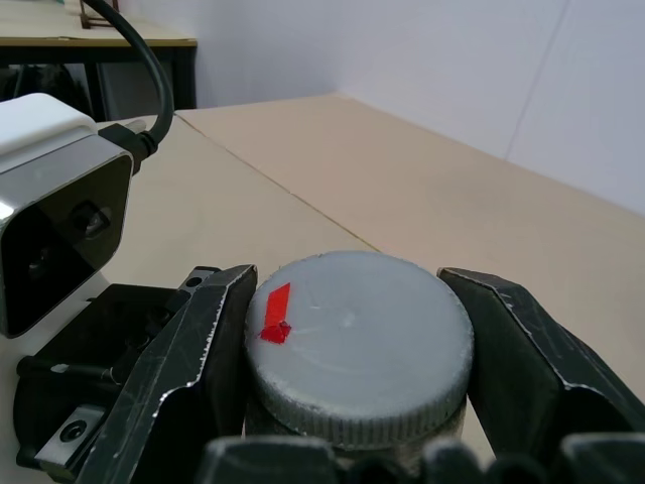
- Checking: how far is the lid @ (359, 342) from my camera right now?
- 7.5 cm
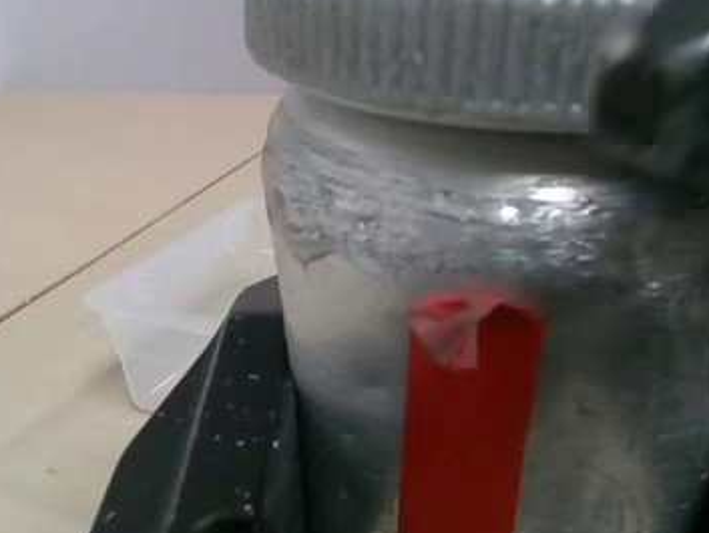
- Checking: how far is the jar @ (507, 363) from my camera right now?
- 5.5 cm
